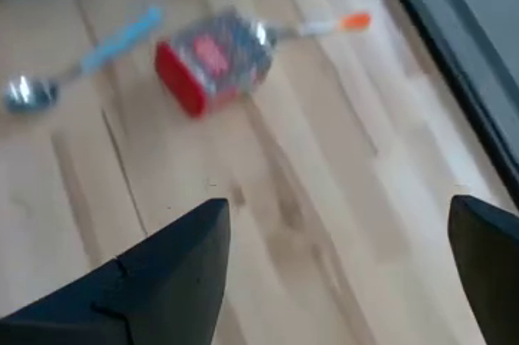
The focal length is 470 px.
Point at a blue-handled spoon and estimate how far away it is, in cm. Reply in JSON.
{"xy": [32, 93], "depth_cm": 37.0}
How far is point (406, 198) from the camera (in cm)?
45.9
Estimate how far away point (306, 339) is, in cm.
37.6
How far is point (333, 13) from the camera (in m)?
0.525
